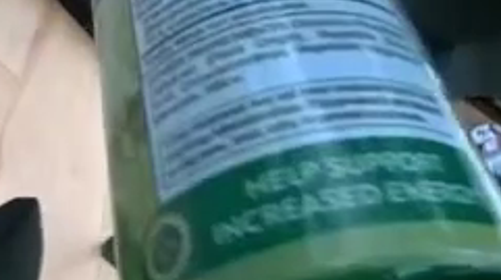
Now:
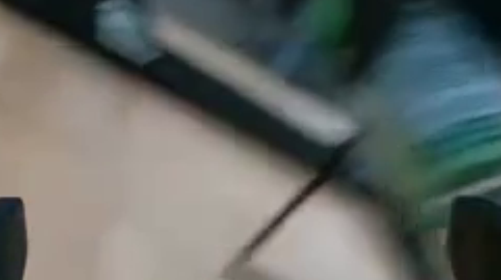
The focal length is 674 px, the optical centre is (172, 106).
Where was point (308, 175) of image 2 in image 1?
hidden
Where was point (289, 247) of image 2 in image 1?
hidden
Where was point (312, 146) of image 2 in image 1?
hidden
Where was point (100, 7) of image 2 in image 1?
out of view
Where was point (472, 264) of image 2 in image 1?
on the gripper
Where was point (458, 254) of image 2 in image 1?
on the gripper
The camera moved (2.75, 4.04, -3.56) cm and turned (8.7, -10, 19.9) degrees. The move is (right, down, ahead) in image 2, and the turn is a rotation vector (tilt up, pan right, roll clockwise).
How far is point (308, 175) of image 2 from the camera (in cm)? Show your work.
Same point in image 1: hidden, so can't triangulate
Depth by eye ≈ 62.2 cm
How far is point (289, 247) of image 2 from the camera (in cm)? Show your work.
Same point in image 1: hidden, so can't triangulate
Depth by eye ≈ 49.5 cm
